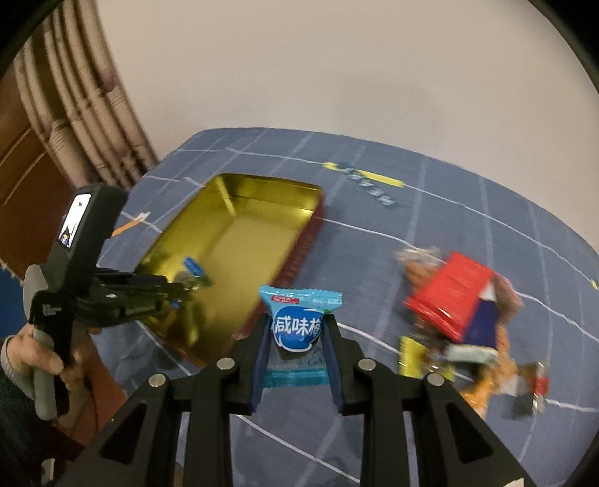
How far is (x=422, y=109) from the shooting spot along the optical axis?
0.307m

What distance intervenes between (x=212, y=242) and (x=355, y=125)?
36.4 cm

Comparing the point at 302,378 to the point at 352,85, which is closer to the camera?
the point at 302,378

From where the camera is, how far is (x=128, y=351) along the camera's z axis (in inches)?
8.84

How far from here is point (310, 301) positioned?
11.8cm

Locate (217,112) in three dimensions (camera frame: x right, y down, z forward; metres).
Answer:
(-0.229, -0.427, 0.548)

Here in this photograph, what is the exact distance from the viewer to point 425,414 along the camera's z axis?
5.4 cm

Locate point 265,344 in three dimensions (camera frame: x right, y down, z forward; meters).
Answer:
(-0.013, 0.037, 0.095)

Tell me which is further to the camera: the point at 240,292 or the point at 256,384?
the point at 240,292

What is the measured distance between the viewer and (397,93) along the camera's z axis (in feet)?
1.013

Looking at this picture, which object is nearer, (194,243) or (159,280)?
(159,280)

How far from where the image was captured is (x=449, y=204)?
0.296 meters

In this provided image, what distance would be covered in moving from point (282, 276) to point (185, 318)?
134 mm

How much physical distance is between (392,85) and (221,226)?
0.391 metres

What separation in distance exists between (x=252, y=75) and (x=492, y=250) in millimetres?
593

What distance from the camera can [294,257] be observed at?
235 mm

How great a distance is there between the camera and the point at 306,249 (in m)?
0.264
